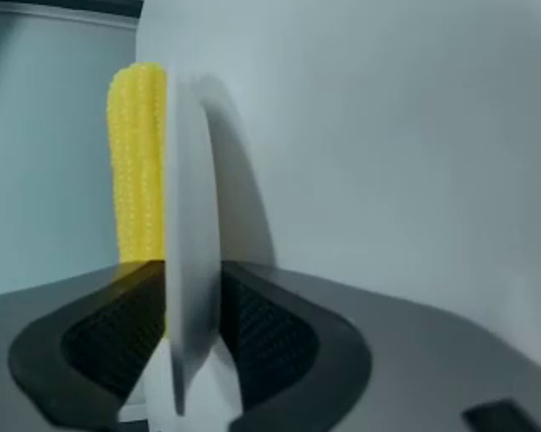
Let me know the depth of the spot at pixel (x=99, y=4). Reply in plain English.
Somewhere near 65.7 centimetres.
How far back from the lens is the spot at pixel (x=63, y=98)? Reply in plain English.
60.8 centimetres.
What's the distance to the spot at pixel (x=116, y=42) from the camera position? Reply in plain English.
Close to 76.6 centimetres.
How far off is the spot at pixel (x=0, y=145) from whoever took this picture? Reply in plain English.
About 46.5 centimetres.
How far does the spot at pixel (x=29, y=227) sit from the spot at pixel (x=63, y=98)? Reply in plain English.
Just about 47.3 centimetres.
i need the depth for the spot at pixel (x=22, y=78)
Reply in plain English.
About 50.9 centimetres from the camera.
